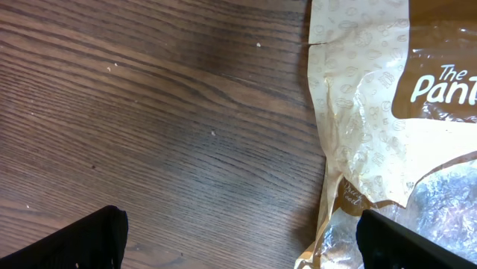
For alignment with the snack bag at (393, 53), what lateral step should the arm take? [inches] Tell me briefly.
From here, 2.8 inches to the right.
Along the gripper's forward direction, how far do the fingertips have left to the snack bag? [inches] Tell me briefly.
Close to 1.8 inches.
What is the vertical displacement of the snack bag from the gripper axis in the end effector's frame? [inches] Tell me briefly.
That's 2.3 inches up, gripper frame.
